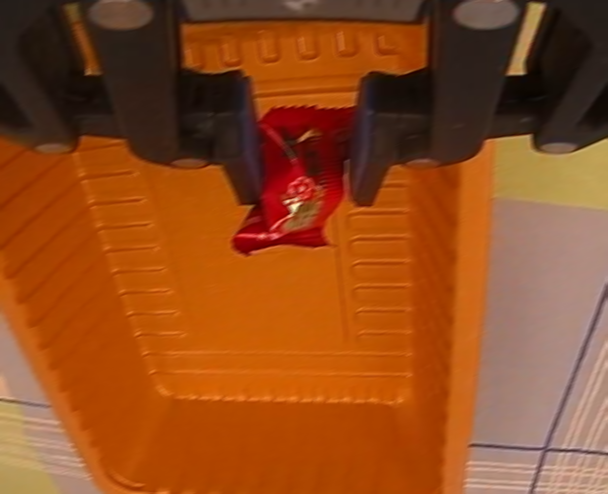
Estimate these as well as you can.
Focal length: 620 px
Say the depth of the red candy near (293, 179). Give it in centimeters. 14.7 centimetres.
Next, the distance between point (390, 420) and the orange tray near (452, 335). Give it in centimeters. 12.3 centimetres.
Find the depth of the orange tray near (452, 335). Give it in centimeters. 24.2 centimetres.
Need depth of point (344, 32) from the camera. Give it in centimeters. 24.5 centimetres.
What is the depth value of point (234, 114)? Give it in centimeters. 10.1 centimetres.
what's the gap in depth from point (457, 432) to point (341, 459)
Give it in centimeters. 6.3 centimetres.
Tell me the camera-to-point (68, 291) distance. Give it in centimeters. 29.7 centimetres.
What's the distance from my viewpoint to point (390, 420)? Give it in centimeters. 34.7 centimetres.
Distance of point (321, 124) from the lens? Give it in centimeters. 14.8 centimetres.
